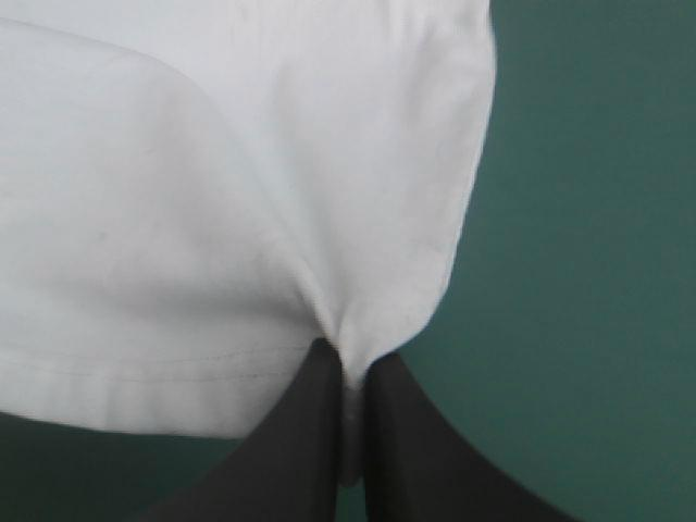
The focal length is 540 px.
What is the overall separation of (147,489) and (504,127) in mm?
271

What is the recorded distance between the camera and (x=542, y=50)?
311 mm

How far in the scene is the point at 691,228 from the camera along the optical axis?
0.295 m

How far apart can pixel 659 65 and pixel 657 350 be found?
6.28 inches

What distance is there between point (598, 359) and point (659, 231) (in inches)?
3.06

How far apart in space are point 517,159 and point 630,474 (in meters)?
0.176

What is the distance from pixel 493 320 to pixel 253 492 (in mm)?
244

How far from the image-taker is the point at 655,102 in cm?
30.5

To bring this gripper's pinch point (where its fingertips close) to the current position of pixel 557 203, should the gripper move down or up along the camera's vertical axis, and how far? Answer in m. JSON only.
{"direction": "up", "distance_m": 0.050}

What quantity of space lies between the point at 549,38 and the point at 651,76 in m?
0.061

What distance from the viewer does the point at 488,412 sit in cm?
28.5

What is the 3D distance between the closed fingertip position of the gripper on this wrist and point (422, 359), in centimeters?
17.5

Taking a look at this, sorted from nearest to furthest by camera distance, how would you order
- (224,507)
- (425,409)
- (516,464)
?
(224,507)
(425,409)
(516,464)

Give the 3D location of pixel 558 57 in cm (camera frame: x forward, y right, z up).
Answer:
(31.1, 12.1, 10.3)

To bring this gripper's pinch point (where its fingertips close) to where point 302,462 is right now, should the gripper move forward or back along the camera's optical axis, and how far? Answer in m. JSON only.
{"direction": "back", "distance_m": 0.050}

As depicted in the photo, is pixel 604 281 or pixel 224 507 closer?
pixel 224 507

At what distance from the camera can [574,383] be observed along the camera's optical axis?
28.6cm

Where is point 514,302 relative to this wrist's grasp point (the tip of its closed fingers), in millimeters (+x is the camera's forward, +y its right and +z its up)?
(170, 90, -4)

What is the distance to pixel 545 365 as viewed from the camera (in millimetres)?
288

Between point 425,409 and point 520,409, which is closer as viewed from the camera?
point 425,409

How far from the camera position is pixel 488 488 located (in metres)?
0.067

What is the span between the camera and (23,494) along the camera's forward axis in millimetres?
276

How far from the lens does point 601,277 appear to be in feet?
0.962

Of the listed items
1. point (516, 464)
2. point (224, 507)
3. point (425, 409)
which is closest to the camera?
point (224, 507)

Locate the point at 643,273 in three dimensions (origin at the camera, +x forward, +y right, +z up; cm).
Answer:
(29.3, 16.0, -2.0)

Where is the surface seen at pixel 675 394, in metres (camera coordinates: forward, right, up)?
(0.285, 0.173, -0.083)
